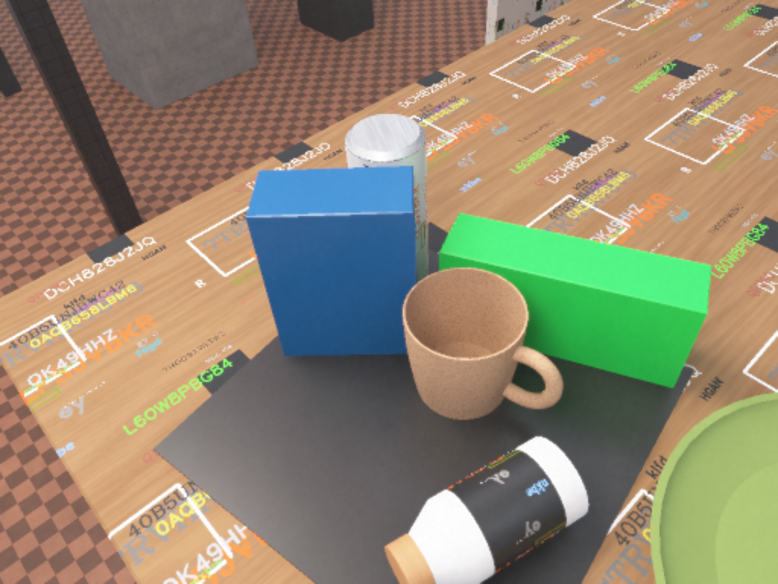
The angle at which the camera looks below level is 46 deg.
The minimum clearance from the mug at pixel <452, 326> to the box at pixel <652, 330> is 4 mm.
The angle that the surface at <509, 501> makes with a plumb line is 76 deg.
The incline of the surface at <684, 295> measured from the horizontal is 0 deg.
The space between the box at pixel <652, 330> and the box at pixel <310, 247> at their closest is 15 mm.
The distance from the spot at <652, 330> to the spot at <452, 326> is 130 mm.
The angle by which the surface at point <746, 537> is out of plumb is 90 deg.
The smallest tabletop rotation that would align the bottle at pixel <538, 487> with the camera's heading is 63 deg.
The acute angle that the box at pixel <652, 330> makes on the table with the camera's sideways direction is 22 deg.
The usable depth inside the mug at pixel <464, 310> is 67 mm.
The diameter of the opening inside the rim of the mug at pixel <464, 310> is 73 mm.
